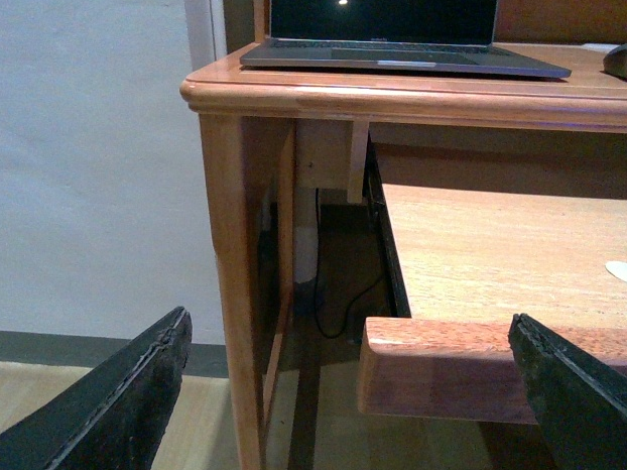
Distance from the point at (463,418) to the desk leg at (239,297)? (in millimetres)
approx. 309 mm
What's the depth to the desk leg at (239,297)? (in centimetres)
approx. 44.9 cm
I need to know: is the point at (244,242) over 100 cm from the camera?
no
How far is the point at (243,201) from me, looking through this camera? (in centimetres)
approx. 38.9 cm
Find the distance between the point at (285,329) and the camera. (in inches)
approx. 40.1 in
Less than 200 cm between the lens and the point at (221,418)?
yes
